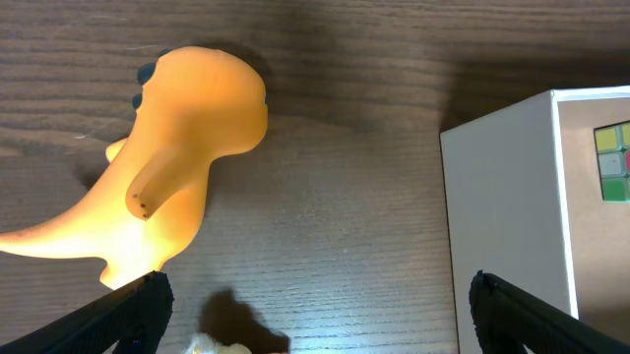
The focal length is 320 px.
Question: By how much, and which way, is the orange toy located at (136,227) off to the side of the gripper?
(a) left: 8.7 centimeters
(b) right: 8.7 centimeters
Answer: a

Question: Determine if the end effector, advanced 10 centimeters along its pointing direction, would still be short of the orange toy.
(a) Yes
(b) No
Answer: b

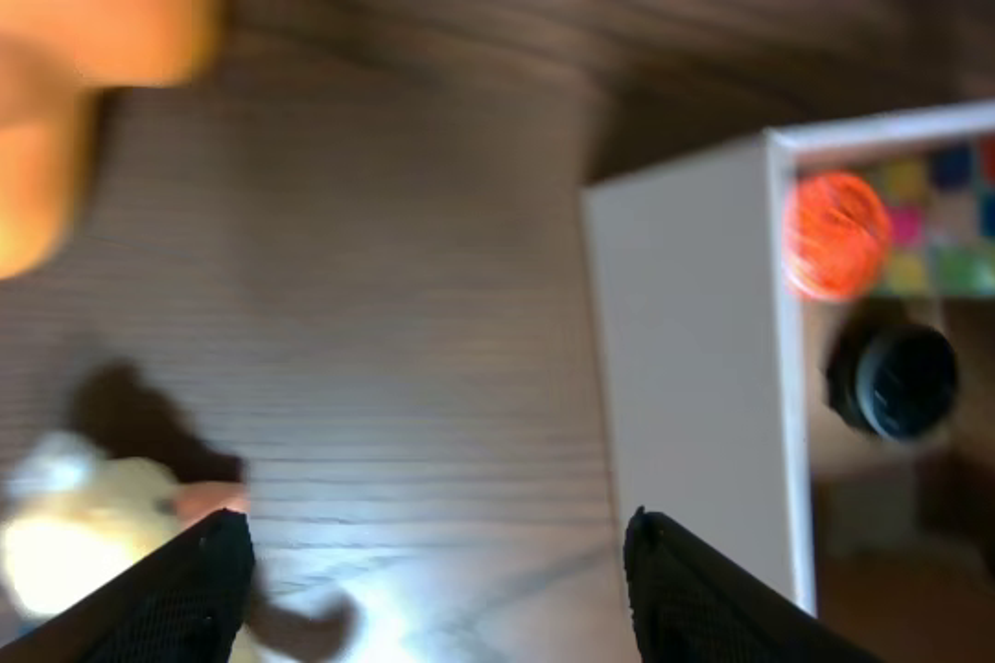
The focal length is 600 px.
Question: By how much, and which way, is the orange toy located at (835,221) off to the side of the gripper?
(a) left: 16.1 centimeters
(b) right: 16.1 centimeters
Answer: b

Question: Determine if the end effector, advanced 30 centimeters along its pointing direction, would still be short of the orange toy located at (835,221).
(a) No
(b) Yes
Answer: a

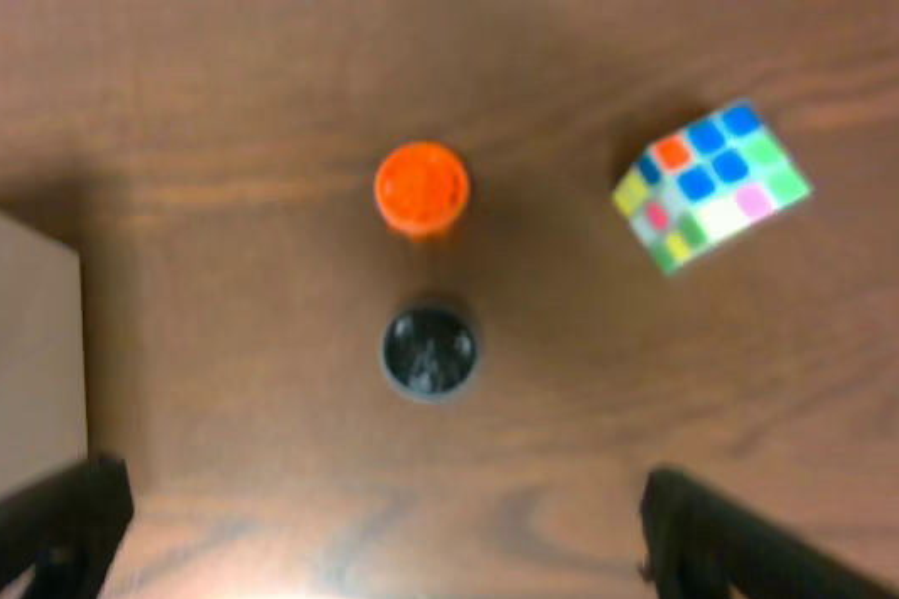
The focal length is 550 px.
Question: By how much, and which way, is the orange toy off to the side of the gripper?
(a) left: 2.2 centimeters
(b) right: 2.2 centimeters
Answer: b

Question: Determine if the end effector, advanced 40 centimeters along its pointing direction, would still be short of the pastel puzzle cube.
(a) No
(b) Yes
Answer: a

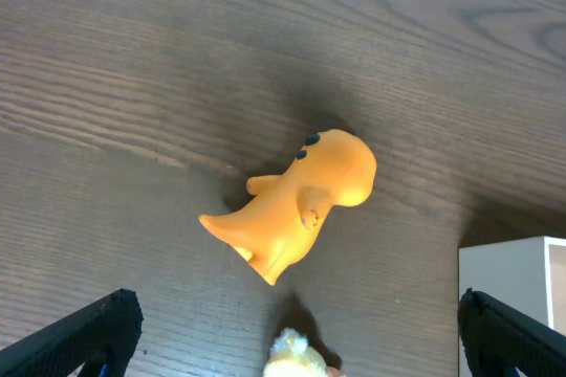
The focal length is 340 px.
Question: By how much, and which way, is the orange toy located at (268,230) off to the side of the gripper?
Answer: left: 1.9 centimeters

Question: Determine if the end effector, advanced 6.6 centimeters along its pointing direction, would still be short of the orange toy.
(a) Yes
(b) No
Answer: a

